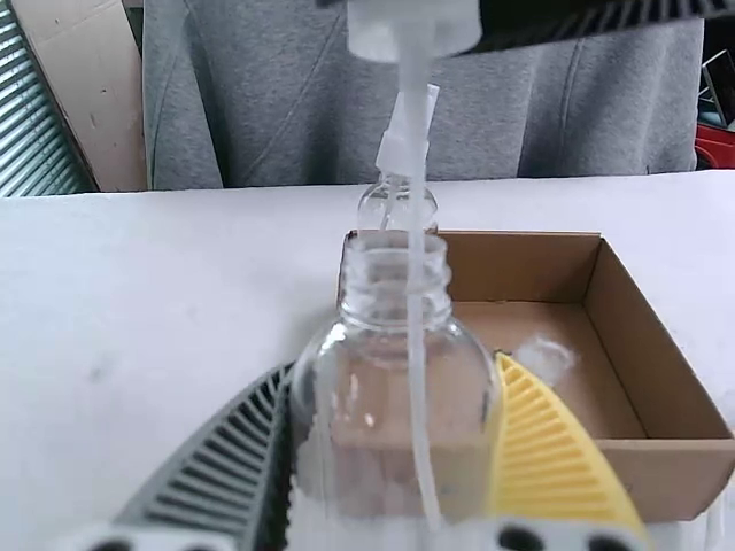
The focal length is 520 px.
Could you figure out which of point column 718, row 83 and point column 230, row 509 is farther away?
point column 718, row 83
I'd like to know which is nearer the camera: point column 118, row 237 or point column 442, row 498.
point column 442, row 498
What depth does the camera see point column 340, row 102 at?
460 mm
So how far away from us is point column 573, row 470 in this picture?
84 mm
How far from the camera would you say point column 186, row 209 is?
427 mm
distance point column 573, row 470 and point column 118, row 237
385 mm
